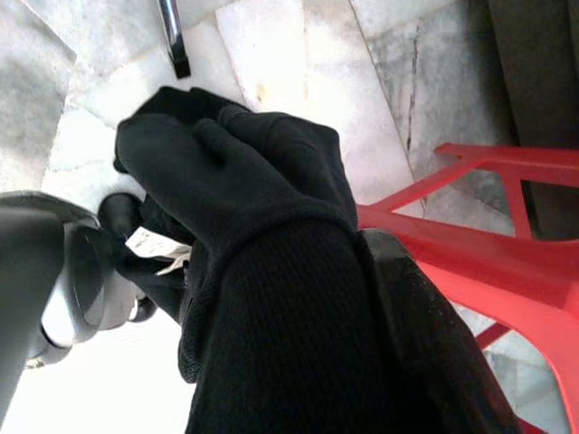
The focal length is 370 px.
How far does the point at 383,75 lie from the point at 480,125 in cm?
26.4

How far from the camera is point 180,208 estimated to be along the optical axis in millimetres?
95

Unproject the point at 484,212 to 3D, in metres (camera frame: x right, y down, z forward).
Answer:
(0.426, 0.007, 0.793)

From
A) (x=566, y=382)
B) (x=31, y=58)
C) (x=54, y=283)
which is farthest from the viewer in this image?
(x=31, y=58)

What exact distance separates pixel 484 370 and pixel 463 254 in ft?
1.19

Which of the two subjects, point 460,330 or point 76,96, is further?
point 76,96

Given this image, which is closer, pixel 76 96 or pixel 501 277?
pixel 501 277

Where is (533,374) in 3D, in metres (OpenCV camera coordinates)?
(0.613, 0.416, 0.906)

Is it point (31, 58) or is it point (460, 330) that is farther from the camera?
point (31, 58)

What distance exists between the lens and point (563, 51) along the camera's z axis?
0.53m

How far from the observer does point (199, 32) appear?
0.57 meters

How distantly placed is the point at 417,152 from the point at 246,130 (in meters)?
0.67

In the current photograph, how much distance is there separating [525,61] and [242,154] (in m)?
0.67

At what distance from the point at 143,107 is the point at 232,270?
1.856ft

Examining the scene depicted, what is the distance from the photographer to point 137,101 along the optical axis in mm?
562

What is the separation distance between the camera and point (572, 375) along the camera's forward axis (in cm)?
31.8

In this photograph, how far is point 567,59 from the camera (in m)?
0.53

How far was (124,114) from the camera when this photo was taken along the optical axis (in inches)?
22.03

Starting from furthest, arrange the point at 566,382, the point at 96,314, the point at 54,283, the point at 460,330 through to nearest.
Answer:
the point at 566,382
the point at 96,314
the point at 54,283
the point at 460,330

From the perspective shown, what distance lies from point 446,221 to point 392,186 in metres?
0.15

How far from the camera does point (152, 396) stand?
24.99 inches

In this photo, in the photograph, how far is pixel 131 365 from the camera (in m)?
0.61

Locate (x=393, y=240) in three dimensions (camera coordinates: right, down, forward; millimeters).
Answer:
(22, 6, 78)
